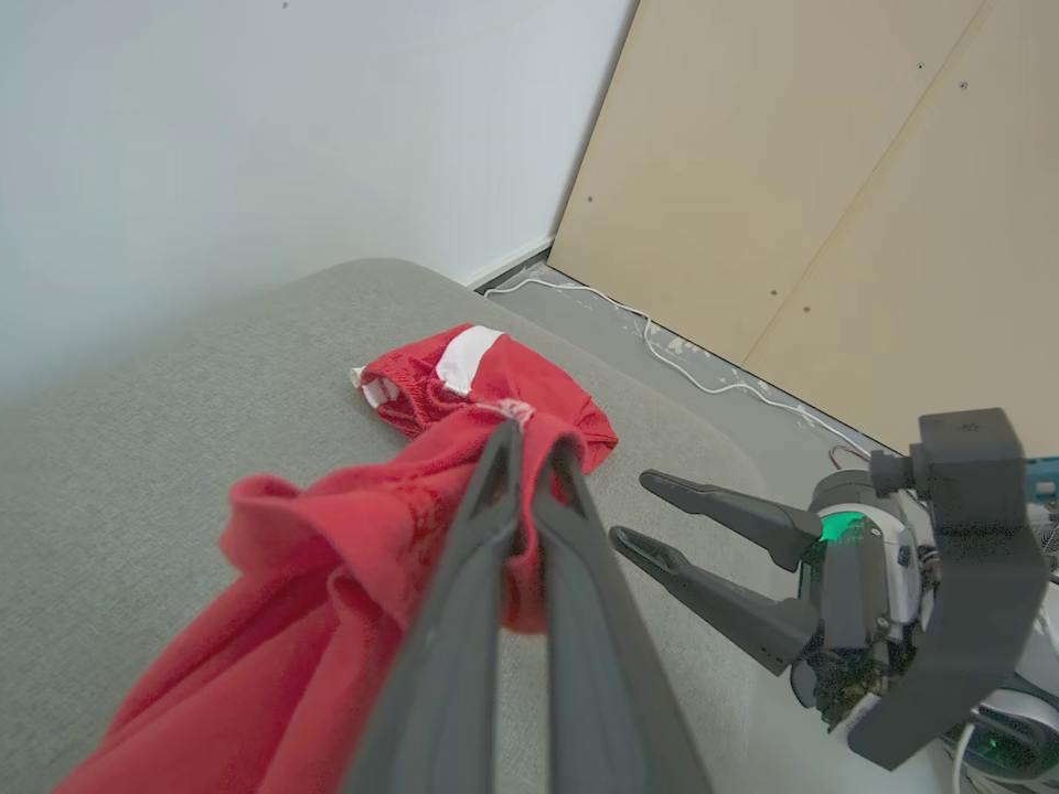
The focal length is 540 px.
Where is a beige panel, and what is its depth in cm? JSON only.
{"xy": [860, 165], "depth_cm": 102.7}
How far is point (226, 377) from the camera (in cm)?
37.9
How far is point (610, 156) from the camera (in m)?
1.242
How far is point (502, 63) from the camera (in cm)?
82.8
